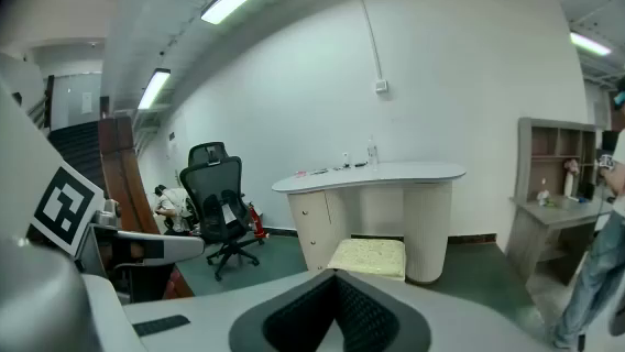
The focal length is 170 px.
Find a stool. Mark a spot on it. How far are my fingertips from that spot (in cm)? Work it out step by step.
Where the fingertips would meet: pixel (325, 268), depth ≈ 10.7 cm
Stool: pixel (370, 255), depth ≈ 73.6 cm
Forward = object depth - fingertip depth = 73.6 - 10.7 = 62.9 cm
Right of the fingertips ≈ 16.7 cm
Down from the fingertips ≈ 25.0 cm
Total distance = √(forward² + right² + down²) = √(62.9² + 16.7² + 25.0²) = 69.7 cm
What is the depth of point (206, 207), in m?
1.106
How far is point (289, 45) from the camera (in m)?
1.163
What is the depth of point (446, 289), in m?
0.862
